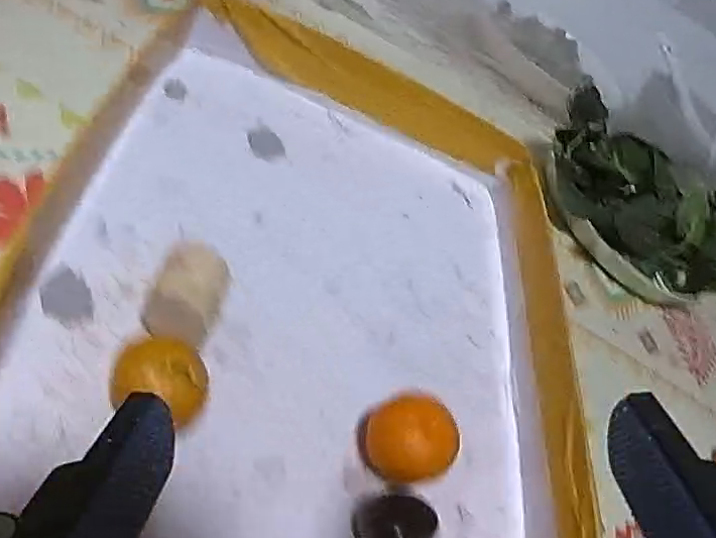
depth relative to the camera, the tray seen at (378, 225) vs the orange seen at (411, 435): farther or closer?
Farther
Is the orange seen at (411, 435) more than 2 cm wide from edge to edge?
Yes
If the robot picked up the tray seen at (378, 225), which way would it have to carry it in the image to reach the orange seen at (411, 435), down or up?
Down
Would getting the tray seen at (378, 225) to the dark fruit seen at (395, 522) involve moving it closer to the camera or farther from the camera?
Closer
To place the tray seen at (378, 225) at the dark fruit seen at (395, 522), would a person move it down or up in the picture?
Down
